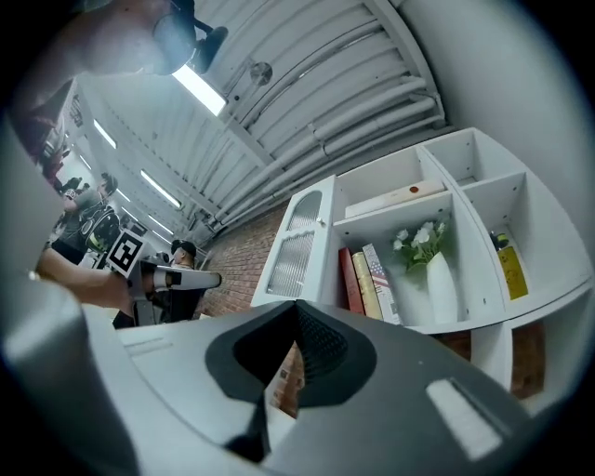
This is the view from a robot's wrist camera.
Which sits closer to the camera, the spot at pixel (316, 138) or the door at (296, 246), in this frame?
the door at (296, 246)
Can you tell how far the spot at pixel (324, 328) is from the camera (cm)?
6.8cm
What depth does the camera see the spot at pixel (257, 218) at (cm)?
207.7cm
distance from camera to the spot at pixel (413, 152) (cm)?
45.0cm
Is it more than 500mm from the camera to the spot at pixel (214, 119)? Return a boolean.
true
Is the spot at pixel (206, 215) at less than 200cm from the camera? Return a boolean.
false
